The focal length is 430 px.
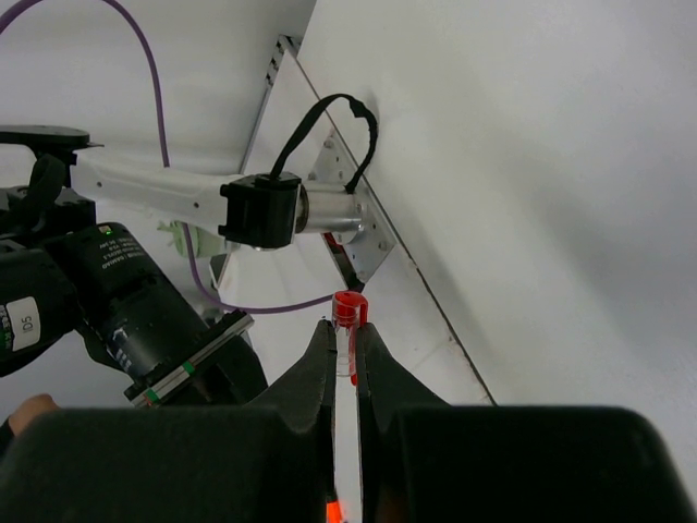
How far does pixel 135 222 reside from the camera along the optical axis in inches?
32.12

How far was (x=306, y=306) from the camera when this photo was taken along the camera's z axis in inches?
26.91

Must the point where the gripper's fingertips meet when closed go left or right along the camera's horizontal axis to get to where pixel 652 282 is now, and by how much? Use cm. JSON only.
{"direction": "right", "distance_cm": 20.6}

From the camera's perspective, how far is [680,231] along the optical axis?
0.903ft

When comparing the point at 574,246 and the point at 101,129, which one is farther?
the point at 101,129

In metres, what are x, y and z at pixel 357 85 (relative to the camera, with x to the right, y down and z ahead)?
(0.002, -0.229, 0.539)

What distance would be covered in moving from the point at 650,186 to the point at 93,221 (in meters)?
0.39

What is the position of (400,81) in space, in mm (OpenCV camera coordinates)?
(49, -207, 477)

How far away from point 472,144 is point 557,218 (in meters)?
0.11

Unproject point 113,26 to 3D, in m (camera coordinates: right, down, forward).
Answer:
(-0.350, -0.346, 0.611)

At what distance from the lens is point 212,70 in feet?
2.34

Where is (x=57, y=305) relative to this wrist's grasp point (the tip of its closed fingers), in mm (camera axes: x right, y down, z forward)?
(-168, 1, 93)

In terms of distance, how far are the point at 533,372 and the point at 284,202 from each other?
0.974 ft

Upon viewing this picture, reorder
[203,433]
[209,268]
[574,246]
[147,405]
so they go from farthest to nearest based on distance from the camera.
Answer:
[209,268]
[574,246]
[147,405]
[203,433]

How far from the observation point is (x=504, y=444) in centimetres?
3.3

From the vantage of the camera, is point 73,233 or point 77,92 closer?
point 73,233

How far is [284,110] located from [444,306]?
44.1 centimetres

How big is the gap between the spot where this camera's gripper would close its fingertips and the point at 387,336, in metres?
0.39

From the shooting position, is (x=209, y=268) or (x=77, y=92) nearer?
(x=77, y=92)

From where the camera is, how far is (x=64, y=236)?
264mm

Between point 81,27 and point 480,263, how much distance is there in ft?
2.08

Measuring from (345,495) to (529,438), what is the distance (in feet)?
2.29

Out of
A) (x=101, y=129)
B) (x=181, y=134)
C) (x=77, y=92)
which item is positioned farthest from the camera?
(x=181, y=134)

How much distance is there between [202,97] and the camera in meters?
0.74

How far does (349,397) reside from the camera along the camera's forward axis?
61.1 centimetres

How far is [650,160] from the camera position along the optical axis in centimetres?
28.5

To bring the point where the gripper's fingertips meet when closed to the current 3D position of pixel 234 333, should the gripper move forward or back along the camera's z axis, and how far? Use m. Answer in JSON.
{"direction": "forward", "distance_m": 0.106}
